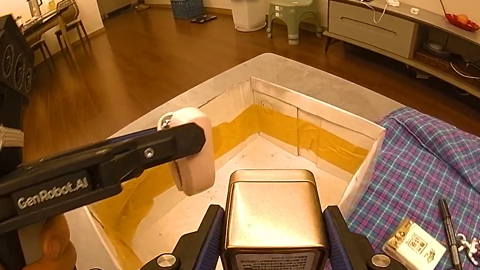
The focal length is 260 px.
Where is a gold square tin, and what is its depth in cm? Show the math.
Position in the image: (273, 220)
Endpoints: (225, 231), (326, 231)
Apparent span = 326 - 225 = 101 px
Real span ~ 4.2 cm
Depth = focal length * real span / apparent span = 260 * 4.2 / 101 = 10.8 cm
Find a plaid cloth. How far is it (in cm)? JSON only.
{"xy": [461, 179], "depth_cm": 35.6}
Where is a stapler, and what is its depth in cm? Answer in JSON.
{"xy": [196, 174], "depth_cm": 16.2}
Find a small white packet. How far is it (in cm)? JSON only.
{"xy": [415, 246], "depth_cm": 26.4}
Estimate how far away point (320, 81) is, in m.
0.602
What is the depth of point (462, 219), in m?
0.303
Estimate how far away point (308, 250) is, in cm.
9.7
